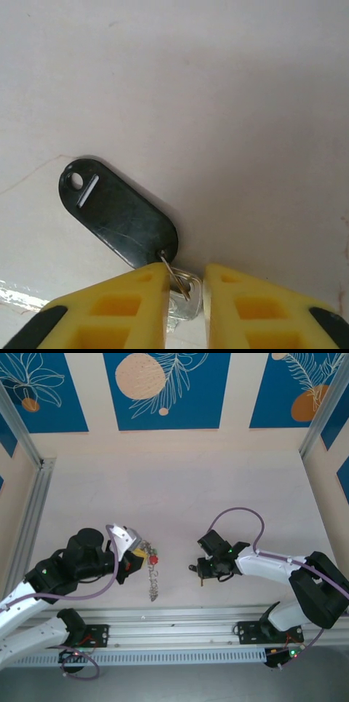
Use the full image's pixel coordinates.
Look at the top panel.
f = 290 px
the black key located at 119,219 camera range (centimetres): 10
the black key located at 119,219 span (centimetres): 5
